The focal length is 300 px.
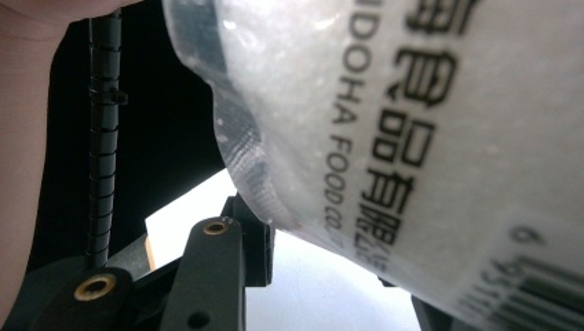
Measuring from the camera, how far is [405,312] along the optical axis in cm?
20.6

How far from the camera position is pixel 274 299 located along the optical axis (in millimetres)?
246

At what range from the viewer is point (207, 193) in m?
0.376

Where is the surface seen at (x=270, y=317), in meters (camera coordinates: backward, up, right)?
(-0.236, -0.121, -0.016)

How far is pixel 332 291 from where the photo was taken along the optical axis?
0.768 feet

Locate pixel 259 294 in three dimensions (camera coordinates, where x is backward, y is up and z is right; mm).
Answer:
(-254, -110, -27)

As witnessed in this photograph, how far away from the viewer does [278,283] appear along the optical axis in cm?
25.5

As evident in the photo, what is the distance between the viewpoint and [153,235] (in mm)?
357

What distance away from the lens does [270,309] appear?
24.1 cm

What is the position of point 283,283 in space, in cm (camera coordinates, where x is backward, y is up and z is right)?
(-25.4, -10.1, -0.7)

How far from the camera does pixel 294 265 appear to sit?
0.863 feet

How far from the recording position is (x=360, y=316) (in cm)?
21.4
